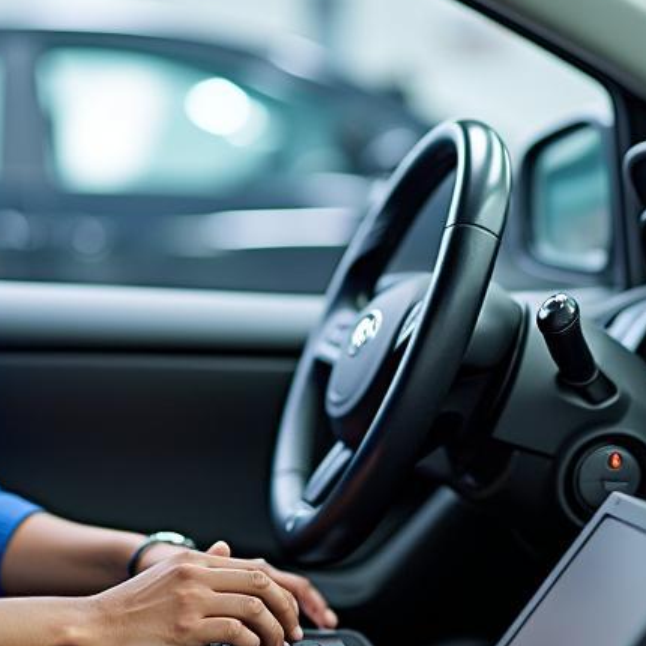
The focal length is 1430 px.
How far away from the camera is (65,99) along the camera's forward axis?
5.55m

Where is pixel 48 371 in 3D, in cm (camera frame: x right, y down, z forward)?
(-41, 7, 216)

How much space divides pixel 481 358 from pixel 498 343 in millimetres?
26

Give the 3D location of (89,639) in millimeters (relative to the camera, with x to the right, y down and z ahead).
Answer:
(-211, 286, 1288)

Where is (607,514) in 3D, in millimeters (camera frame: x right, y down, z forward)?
(239, 161, 1203)

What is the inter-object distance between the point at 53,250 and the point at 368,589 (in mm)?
3718

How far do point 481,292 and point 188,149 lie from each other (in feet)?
15.1

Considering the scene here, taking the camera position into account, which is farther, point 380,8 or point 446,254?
point 380,8

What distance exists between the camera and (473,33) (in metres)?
11.6

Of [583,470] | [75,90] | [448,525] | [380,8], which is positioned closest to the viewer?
[583,470]

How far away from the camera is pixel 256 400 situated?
2206 millimetres

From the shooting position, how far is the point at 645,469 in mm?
1525

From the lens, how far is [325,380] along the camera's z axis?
1.83 meters

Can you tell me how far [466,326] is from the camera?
1.41 metres

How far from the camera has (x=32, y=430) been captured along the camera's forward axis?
7.06ft

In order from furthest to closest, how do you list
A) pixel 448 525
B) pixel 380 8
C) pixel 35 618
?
1. pixel 380 8
2. pixel 448 525
3. pixel 35 618

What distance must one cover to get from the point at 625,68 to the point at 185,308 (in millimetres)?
788

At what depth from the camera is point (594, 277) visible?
2.17 metres

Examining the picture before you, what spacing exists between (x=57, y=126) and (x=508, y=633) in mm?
4571

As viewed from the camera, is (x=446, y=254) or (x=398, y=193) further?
(x=398, y=193)

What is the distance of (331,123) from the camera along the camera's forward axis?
586 cm

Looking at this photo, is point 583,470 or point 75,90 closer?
point 583,470

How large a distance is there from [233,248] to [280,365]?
3648 millimetres
